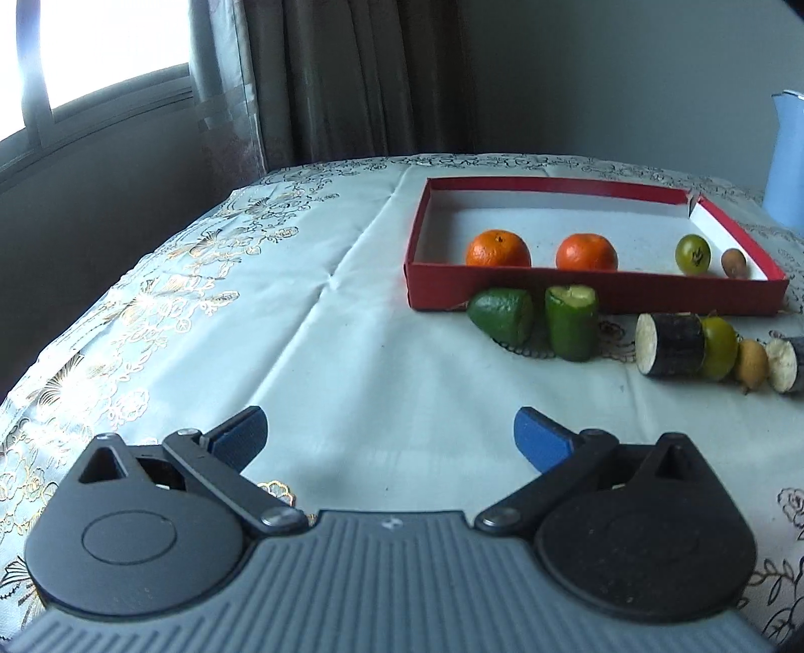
Input: Would you say the green fruit seen at (501, 314) is wider than 0.07 metres?
Output: No
Input: Hey, which is nearer the camera, the red-rimmed white tray or the green fruit seen at (501, 314)?
Output: The green fruit
Input: Calculate the distance from the red-rimmed white tray seen at (643, 221) to the green fruit seen at (501, 314).
Output: 0.256 metres
